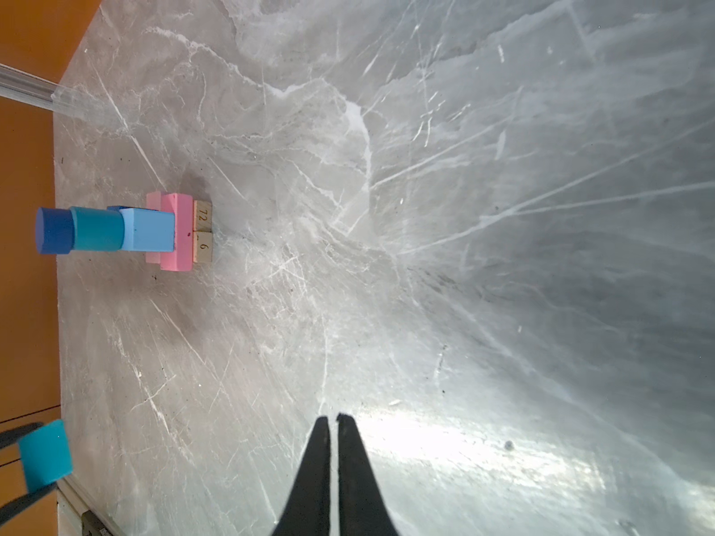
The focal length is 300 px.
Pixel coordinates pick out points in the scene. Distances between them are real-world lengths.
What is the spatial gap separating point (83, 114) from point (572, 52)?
2.155 ft

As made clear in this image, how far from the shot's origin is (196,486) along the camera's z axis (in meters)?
0.277

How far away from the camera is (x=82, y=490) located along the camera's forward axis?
47.9cm

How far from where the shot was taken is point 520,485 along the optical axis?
0.134 m

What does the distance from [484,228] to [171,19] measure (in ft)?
1.216

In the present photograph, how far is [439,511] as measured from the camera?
15.3cm

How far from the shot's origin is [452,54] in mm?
145

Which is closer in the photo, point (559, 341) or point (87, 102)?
point (559, 341)

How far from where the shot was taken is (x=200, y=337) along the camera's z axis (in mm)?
268

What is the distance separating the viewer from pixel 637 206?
0.113 meters

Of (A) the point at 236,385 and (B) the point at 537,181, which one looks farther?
(A) the point at 236,385

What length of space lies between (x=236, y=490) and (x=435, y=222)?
0.252 m

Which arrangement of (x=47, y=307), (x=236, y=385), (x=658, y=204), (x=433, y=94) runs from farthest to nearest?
(x=47, y=307) → (x=236, y=385) → (x=433, y=94) → (x=658, y=204)

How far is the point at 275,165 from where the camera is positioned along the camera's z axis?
211mm

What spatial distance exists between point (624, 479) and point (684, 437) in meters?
0.024

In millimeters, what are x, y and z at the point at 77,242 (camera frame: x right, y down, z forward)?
(-198, -17, 196)

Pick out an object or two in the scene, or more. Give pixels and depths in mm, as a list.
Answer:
- dark-blue cylinder (53, 230): 185 mm
- wood block tower (123, 230): 215 mm
- light-blue cube (149, 230): 219 mm
- teal cylinder (95, 230): 202 mm

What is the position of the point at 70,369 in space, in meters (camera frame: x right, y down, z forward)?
(-0.523, 0.173, 0.510)
